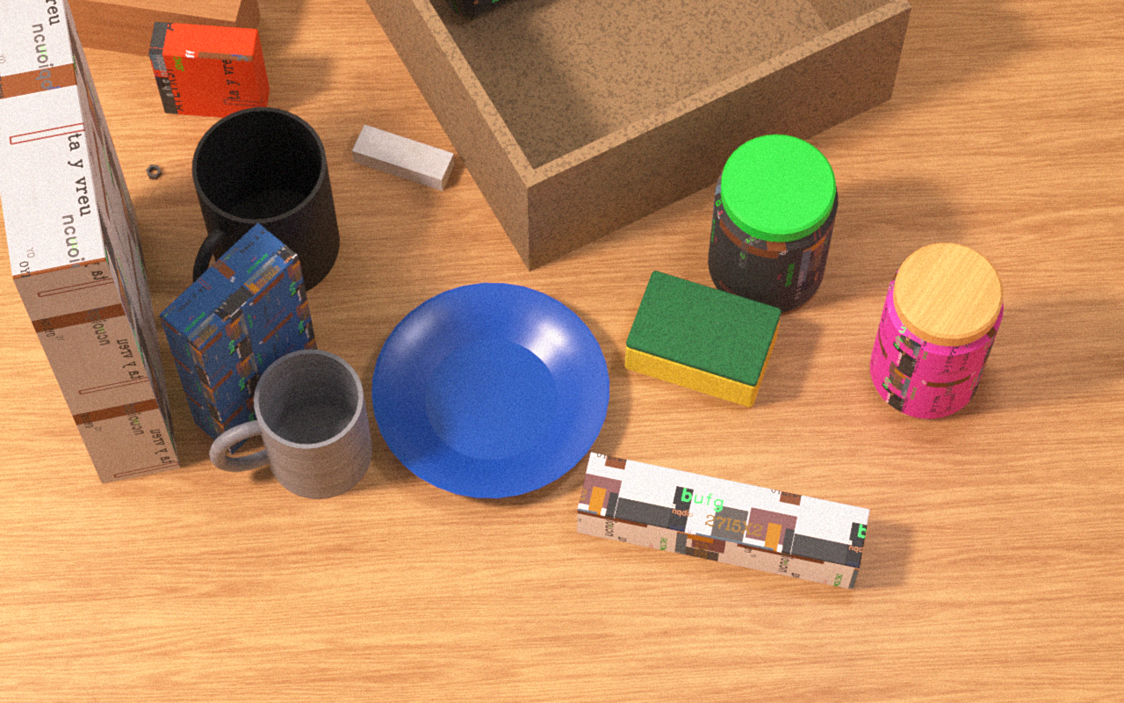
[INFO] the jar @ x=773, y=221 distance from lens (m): 1.6
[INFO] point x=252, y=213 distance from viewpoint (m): 1.8
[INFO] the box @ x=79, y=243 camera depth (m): 1.4
